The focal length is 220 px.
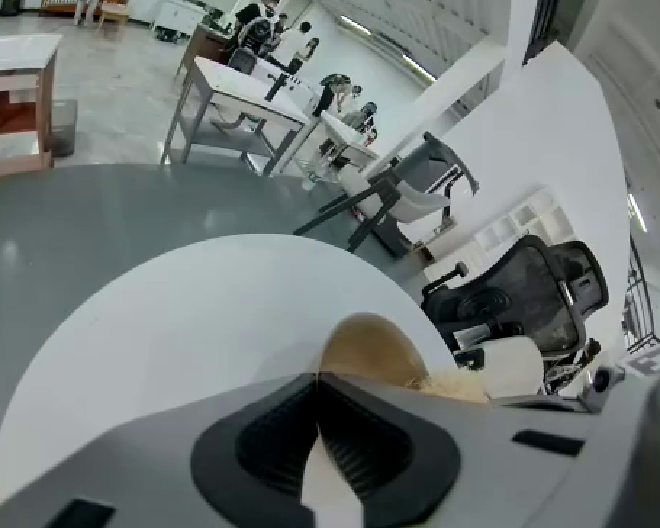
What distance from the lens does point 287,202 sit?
4.864 feet

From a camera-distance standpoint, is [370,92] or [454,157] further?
[370,92]

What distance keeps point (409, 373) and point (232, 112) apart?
3.470 metres

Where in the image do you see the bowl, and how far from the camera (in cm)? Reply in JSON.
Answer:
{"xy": [374, 347], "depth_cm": 15.1}

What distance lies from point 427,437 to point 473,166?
10.938 feet

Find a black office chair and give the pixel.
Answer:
[522, 295]

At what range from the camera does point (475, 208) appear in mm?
2581

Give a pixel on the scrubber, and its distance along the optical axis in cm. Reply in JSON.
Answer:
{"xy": [451, 389], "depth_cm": 12.7}

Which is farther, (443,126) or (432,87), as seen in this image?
(443,126)

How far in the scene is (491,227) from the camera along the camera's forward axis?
2397mm

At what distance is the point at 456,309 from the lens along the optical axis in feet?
3.293

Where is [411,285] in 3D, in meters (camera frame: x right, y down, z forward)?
(0.832, 0.215, 2.190)

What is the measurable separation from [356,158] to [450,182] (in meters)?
0.933

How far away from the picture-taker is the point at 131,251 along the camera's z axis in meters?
0.621

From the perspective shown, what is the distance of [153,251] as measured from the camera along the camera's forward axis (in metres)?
0.685

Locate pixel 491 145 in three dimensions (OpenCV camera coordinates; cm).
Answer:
(210.9, -151.1, 231.6)

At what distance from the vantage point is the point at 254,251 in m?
0.188

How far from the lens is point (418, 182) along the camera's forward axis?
182.7 cm

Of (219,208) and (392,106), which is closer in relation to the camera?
(219,208)

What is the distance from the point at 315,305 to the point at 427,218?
202.8cm
